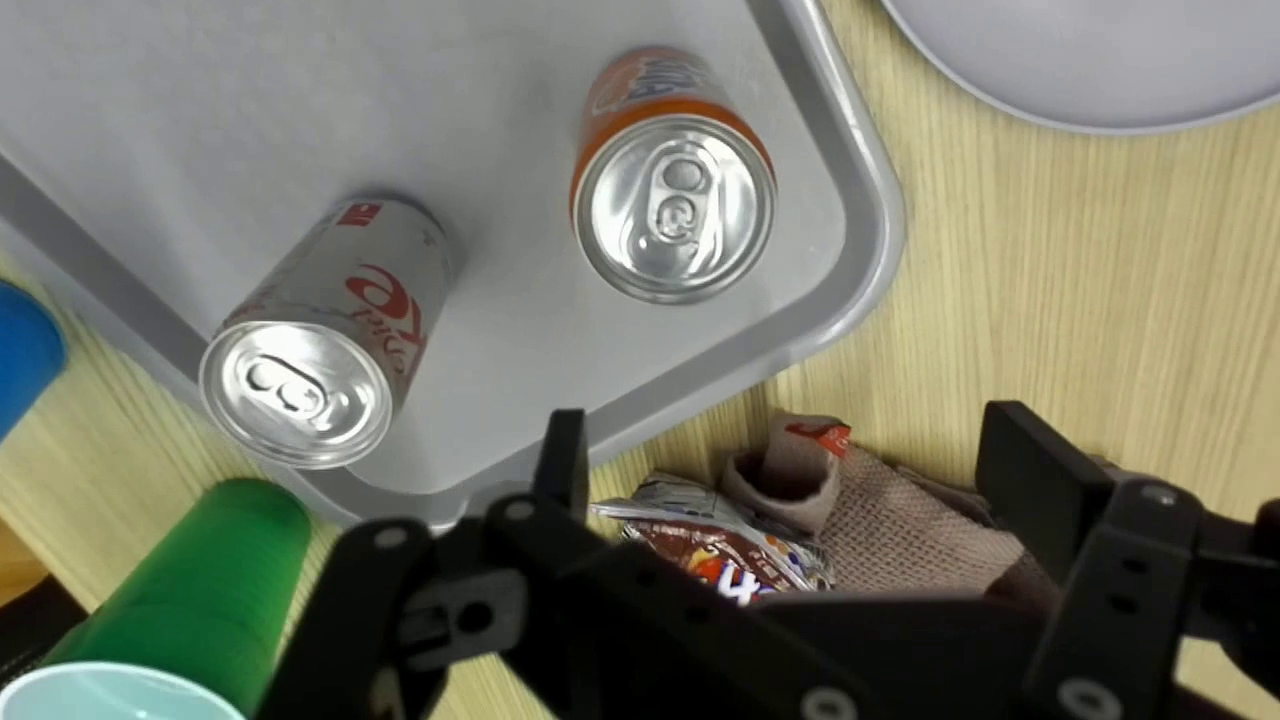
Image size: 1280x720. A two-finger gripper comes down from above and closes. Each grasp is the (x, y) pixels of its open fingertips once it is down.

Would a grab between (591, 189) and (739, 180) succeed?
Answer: No

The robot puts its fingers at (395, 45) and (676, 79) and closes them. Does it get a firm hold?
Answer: No

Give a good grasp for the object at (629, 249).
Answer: [[540, 209], [794, 146]]

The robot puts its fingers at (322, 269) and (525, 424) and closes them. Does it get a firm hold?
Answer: No

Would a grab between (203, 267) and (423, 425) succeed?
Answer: Yes

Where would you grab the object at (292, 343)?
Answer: [[212, 283], [435, 400]]

